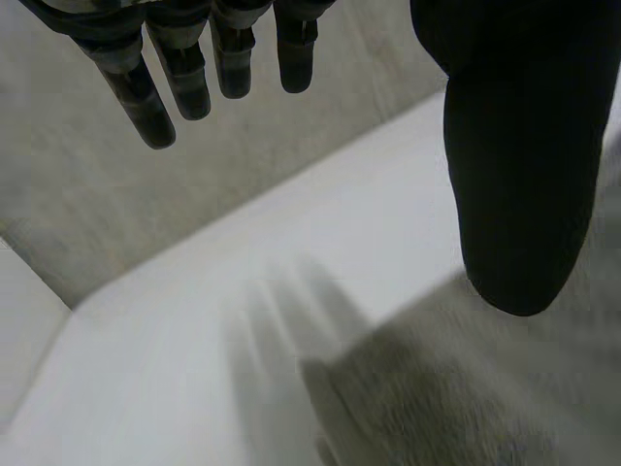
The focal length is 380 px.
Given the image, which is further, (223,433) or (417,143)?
(417,143)

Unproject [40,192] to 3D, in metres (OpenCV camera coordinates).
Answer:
(-0.364, -0.058, 0.507)

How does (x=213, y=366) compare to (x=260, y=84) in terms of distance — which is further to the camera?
(x=260, y=84)

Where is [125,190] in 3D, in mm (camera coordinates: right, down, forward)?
(-263, -65, 538)

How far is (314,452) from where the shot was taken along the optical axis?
176 mm

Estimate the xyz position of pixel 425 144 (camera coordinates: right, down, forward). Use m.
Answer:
(0.141, -0.114, 0.471)

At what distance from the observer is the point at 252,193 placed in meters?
0.59

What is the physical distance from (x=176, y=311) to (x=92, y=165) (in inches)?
11.00

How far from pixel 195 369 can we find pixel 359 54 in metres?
0.50

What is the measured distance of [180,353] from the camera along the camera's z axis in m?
0.30

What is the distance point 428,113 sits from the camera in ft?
1.87

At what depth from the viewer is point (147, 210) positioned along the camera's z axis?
0.55 metres

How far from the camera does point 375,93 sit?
60.0cm

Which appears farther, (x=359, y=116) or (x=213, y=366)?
(x=359, y=116)

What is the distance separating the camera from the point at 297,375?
22.4cm

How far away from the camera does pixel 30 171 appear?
0.50 metres

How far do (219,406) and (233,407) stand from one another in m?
0.01

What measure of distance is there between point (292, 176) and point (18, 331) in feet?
1.32

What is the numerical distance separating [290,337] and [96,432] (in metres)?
0.15

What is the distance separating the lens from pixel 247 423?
0.685 feet

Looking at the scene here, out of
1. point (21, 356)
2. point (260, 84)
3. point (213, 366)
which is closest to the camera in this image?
point (213, 366)

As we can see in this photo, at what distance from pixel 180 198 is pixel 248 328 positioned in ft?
1.10

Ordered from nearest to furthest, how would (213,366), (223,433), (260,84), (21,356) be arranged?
(223,433) < (213,366) < (21,356) < (260,84)
